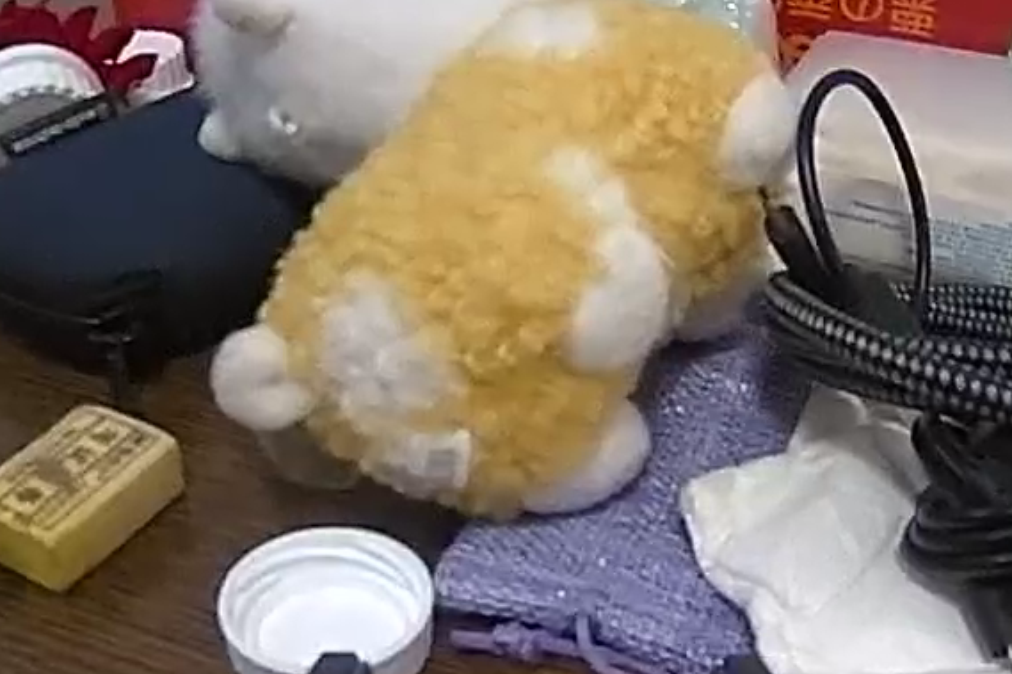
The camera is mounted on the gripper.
Which way would a fan aimed from the white-and-yellow plush at the white bottle cap near <306, 598> push the air, left or right as seen by the camera?
=> left
Which vertical rule-of-thirds line is the white bottle cap near <306, 598> farther from: right or left?
=> right
